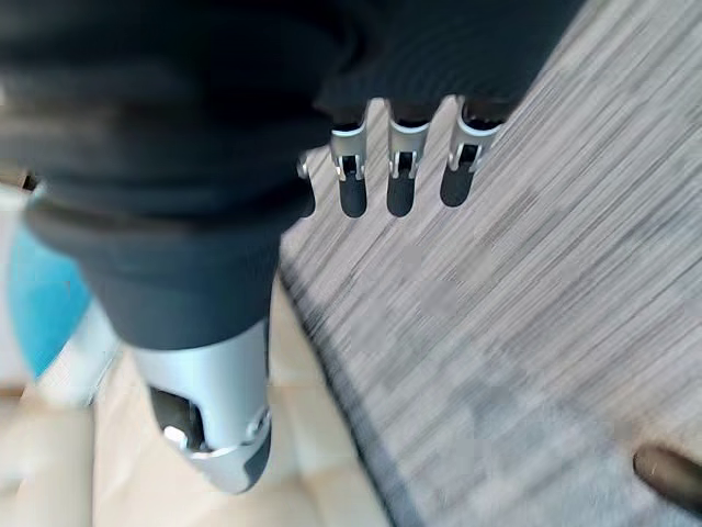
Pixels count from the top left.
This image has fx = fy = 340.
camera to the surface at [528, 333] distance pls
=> 60.0 centimetres
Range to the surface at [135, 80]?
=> 4.8 centimetres
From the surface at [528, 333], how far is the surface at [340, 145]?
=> 57.7 centimetres
